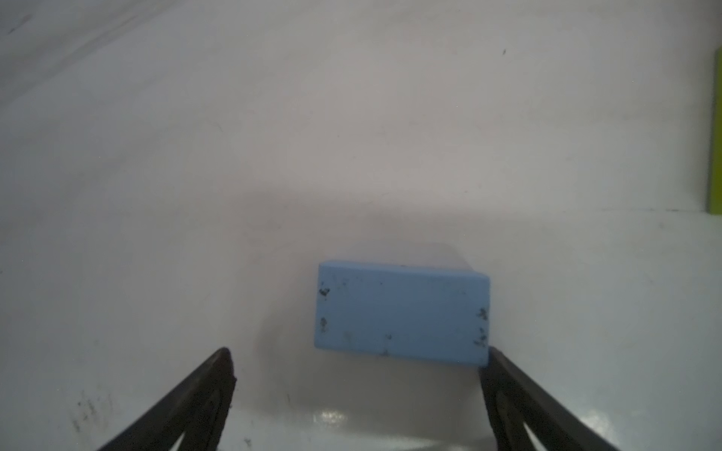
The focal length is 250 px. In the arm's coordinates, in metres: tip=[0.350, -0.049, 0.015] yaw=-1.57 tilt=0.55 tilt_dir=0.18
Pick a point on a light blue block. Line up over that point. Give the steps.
Light blue block: at (402, 312)
Where the gripper would land: (358, 353)
Error right in the picture ≈ 0.017 m
Error up in the picture ≈ 0.020 m
Picture right, in the arm's axes = (cos(yaw), sin(yaw)) = (cos(-1.57), sin(-1.57)) = (0.001, -1.000)
Picture up, in the arm's axes = (-sin(yaw), cos(yaw)) = (1.000, 0.001)
Move = error right · picture right + error up · picture up = 0.017 · (0.001, -1.000) + 0.020 · (1.000, 0.001) = (0.020, -0.017) m
Goal = tip + move = (0.350, -0.049) + (0.020, -0.017) = (0.370, -0.066) m
Distance to move = √(0.020² + (-0.017)²) = 0.026 m
Lined up before the move (within 0.02 m)? 0.026 ≥ 0.02, so no
